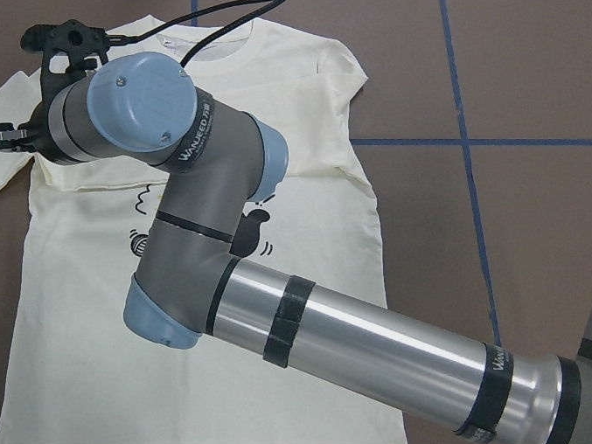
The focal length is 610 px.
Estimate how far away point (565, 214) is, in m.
0.861
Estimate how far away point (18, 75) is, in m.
0.919
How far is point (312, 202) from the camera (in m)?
0.862
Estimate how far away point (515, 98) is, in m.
0.934
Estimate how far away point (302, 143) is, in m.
0.886
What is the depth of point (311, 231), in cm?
85.1
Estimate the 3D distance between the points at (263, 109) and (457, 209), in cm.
31.2
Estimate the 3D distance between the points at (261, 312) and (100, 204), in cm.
40.9
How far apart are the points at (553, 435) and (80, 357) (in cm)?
53.9
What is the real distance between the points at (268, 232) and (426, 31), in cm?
43.7
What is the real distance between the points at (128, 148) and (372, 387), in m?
0.277
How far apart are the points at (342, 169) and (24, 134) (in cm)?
44.7
